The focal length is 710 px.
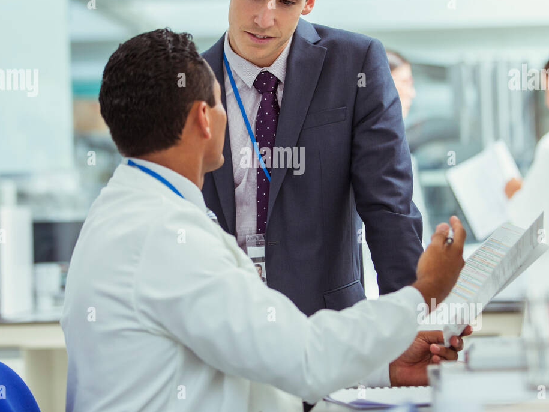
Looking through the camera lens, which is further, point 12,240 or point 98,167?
point 98,167

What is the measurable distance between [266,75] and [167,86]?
52 centimetres

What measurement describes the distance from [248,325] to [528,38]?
3228 mm

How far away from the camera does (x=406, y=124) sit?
369 centimetres

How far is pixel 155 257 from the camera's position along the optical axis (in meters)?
0.96

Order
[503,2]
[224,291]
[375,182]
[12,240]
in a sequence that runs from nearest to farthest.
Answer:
[224,291] < [375,182] < [12,240] < [503,2]

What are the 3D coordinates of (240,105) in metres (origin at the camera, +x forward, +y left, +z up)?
(1.57, 0.08, 0.22)

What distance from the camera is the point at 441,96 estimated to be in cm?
373

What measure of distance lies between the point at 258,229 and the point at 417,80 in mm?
2446

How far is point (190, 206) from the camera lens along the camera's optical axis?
3.48 feet

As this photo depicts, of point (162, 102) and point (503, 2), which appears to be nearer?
point (162, 102)

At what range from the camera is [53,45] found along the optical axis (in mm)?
3478

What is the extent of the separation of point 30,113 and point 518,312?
8.03ft

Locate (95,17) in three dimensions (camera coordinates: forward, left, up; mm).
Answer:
(3812, 970, 1024)

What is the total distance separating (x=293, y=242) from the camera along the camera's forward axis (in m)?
1.52

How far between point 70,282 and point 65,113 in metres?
2.63

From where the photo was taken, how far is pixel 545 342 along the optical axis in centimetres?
91

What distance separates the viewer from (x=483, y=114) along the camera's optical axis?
372 centimetres

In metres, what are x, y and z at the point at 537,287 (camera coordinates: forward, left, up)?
(2.94, -1.09, -0.34)

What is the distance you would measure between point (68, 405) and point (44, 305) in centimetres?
232

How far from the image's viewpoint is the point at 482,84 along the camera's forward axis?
12.2 ft

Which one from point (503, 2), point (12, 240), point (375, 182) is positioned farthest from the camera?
point (503, 2)

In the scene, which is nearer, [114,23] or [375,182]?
[375,182]
